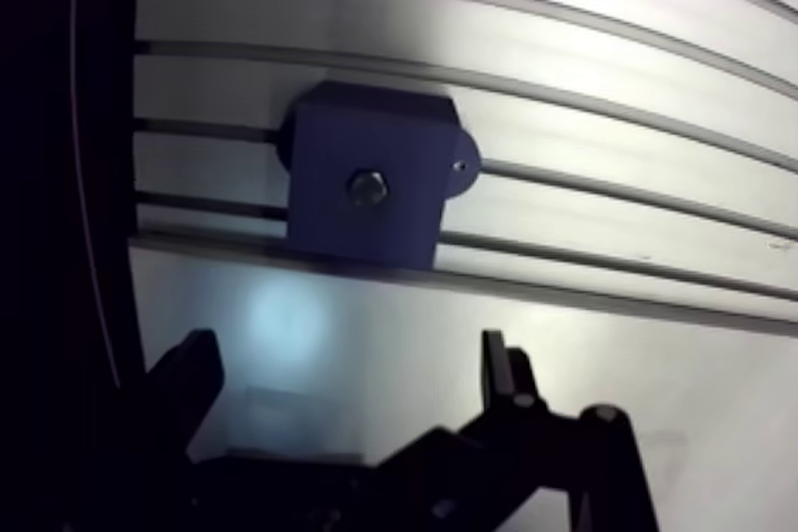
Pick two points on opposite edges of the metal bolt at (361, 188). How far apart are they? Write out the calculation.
True span ≈ 1.8 cm
Edges: (348, 188), (386, 188)
Span in pixels = 386 - 348 = 38 px
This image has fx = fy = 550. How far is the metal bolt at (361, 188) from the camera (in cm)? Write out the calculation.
Depth = focal length * true span / span in pixels = 550 * 1.8 / 38 = 26.1 cm
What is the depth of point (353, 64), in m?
0.289
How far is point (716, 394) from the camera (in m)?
0.402
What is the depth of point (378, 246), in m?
0.263
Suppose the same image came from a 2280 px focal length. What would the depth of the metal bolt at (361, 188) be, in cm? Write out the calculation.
Depth = focal length * true span / span in pixels = 2280 * 1.8 / 38 = 108.0 cm
